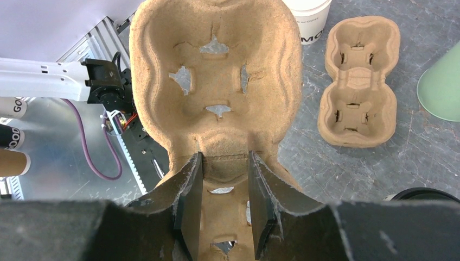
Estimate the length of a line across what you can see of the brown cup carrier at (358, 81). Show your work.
Real size: about 21.7 cm
Edges: (355, 147), (362, 16)
Size in pixels = sqrt((362 - 355)^2 + (147 - 16)^2) = 131 px
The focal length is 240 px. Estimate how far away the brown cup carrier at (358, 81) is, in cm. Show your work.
Distance from the camera = focal length * real size / size in pixels = 240 * 21.7 / 131 = 39.8 cm
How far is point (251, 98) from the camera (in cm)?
17.5
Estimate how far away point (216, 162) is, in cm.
14.8
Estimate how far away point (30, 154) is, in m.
0.673
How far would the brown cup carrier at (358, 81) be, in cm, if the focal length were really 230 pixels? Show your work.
Distance from the camera = focal length * real size / size in pixels = 230 * 21.7 / 131 = 38.1 cm
